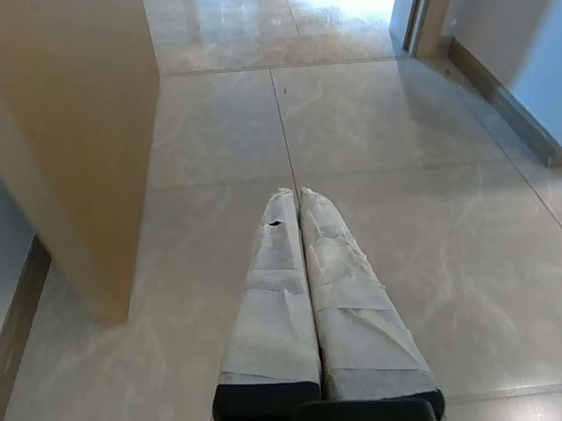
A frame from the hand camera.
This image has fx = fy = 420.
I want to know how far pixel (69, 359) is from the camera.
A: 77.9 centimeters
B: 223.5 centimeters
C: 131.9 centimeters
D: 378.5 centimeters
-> A: 77.9 centimeters
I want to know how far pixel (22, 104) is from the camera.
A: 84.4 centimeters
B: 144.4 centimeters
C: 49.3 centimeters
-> C: 49.3 centimeters
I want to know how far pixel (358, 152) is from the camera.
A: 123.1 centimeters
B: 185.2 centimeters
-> A: 123.1 centimeters
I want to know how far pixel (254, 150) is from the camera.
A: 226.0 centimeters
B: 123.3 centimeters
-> B: 123.3 centimeters
